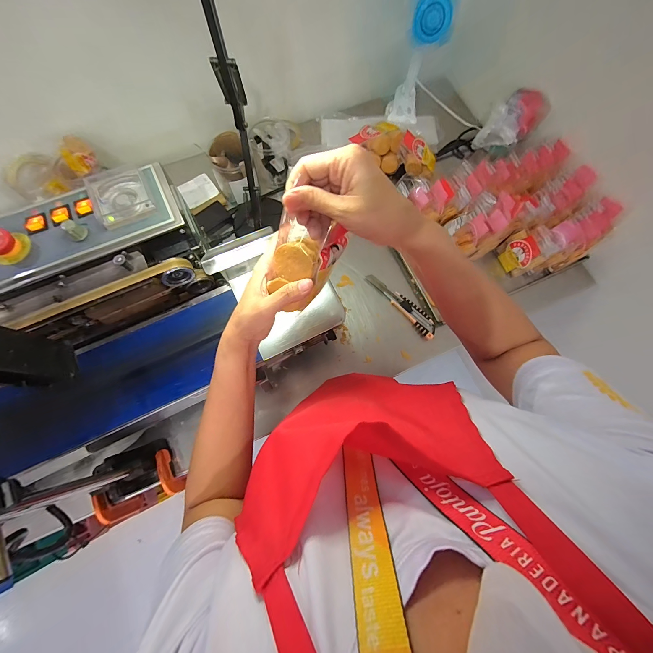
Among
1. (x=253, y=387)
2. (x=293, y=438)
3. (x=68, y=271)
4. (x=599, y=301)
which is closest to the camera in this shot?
(x=293, y=438)

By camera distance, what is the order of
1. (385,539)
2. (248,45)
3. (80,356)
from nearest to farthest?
(385,539) < (80,356) < (248,45)

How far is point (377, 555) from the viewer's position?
172mm

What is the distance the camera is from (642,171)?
47.1cm

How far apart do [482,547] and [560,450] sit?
9.8cm

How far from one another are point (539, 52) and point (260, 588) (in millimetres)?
989

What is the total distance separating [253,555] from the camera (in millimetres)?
193

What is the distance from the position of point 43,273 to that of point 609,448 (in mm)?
642

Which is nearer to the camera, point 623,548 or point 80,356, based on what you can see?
point 623,548

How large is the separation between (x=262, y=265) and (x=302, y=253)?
0.06 metres

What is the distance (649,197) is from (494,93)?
50.4 centimetres

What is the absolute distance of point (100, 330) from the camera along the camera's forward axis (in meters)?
0.48

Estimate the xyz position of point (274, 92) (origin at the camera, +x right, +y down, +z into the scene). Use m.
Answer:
(-0.130, -0.581, 0.706)

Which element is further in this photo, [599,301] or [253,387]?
[599,301]

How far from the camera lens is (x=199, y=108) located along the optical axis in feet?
2.52

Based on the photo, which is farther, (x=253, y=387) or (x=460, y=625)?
(x=253, y=387)

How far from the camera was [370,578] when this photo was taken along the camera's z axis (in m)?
0.16

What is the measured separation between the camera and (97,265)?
41.1cm

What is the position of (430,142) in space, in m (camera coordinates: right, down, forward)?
(0.279, -0.495, 0.763)

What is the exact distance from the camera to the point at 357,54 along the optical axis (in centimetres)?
72.4

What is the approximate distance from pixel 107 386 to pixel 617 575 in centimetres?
65.8

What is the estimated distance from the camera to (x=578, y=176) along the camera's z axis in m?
0.62

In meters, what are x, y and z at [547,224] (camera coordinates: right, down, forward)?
(0.475, -0.220, 0.611)
